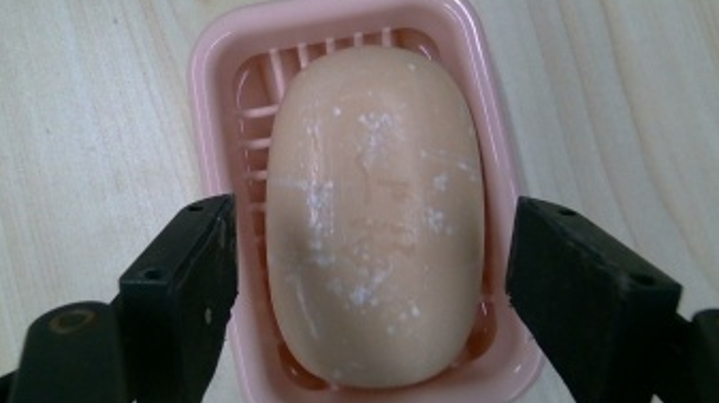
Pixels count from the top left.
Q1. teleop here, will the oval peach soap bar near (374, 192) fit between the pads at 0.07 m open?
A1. Yes.

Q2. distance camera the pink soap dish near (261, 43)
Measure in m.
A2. 0.132 m.

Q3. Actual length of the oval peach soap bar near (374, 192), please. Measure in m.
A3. 0.088 m.

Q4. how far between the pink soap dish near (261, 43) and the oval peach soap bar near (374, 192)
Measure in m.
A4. 0.055 m.

